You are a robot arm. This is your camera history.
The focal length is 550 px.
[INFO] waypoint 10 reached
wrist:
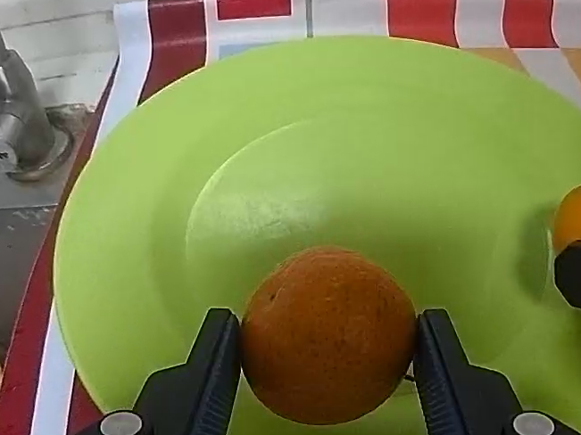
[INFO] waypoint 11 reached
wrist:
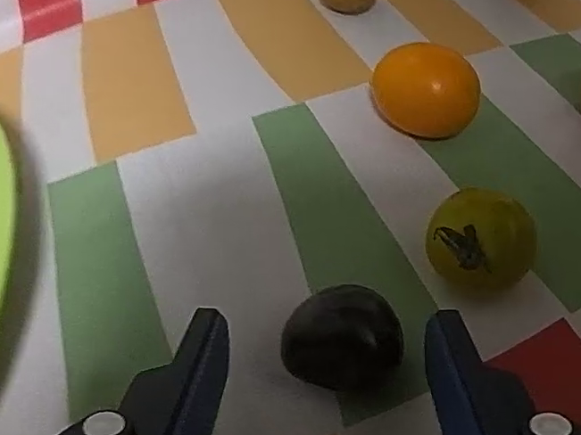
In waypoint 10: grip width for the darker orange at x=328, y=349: 4 cm
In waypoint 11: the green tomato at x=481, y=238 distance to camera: 13 cm
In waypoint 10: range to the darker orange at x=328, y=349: 10 cm
